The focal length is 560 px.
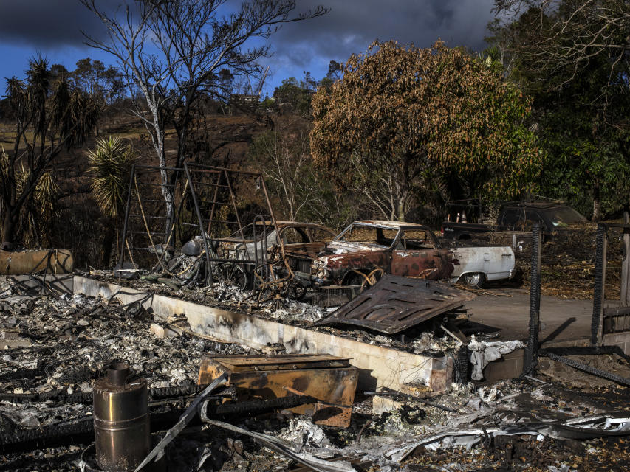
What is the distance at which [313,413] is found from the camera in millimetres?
4977

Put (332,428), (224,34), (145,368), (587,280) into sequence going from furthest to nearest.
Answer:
(224,34) > (587,280) > (145,368) > (332,428)

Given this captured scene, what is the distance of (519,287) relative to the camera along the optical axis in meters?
13.2

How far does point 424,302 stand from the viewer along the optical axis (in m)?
6.82

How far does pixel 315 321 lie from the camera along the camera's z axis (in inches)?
284

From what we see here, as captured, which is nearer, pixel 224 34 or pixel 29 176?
pixel 29 176

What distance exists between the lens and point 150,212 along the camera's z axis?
20161mm

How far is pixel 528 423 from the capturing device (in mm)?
4754

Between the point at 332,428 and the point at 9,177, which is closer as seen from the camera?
the point at 332,428

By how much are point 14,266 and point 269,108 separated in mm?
38729

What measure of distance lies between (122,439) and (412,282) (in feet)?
14.8

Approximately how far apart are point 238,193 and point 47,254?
1291 centimetres

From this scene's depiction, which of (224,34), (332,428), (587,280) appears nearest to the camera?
(332,428)

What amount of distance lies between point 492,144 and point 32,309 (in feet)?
42.1

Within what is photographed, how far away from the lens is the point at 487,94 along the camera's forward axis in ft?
54.4

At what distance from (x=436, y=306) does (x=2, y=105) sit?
174 feet

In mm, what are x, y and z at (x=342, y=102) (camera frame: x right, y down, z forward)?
(803, -3918, 16566)

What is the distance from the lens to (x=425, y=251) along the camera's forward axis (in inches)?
406

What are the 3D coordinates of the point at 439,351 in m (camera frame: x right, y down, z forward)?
(1.32, 1.23, 5.99)

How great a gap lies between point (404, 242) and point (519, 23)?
68.8ft

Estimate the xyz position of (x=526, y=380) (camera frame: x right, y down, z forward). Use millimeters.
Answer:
(2339, 1601, 6230)

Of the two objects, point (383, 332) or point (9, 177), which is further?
point (9, 177)

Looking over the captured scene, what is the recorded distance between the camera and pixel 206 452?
13.3ft
